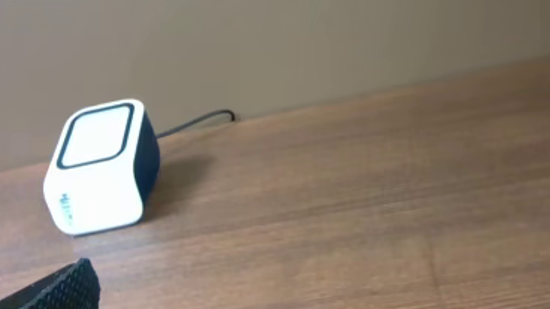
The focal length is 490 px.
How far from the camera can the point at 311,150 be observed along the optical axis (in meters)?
0.529

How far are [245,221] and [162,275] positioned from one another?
82 millimetres

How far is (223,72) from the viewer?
0.614 meters

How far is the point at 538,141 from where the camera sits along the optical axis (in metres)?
0.430

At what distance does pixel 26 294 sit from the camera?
0.084m

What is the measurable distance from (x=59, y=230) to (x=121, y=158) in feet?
0.364

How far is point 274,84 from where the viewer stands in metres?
0.618

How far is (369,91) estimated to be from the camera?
615mm

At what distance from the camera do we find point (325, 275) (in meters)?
0.363

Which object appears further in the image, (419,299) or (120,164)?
(120,164)

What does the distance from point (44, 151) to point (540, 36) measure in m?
0.665

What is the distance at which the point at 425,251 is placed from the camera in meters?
0.354

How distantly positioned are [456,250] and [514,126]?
18.5 centimetres

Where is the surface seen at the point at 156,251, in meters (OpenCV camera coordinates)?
(-0.102, 0.084, 0.447)

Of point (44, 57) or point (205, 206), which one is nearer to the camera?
point (205, 206)

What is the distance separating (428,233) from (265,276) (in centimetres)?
12.8

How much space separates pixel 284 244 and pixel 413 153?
0.161 m

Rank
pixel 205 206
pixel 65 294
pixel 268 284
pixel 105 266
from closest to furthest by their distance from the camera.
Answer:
pixel 65 294 → pixel 268 284 → pixel 105 266 → pixel 205 206

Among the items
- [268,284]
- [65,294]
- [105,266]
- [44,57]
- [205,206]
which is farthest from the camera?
[44,57]

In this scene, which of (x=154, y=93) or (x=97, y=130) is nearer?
(x=97, y=130)

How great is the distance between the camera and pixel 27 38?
0.605 metres

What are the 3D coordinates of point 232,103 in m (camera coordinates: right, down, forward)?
(-0.053, -0.067, 0.636)

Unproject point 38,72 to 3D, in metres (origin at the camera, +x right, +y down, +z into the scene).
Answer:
(-0.290, -0.103, 0.628)
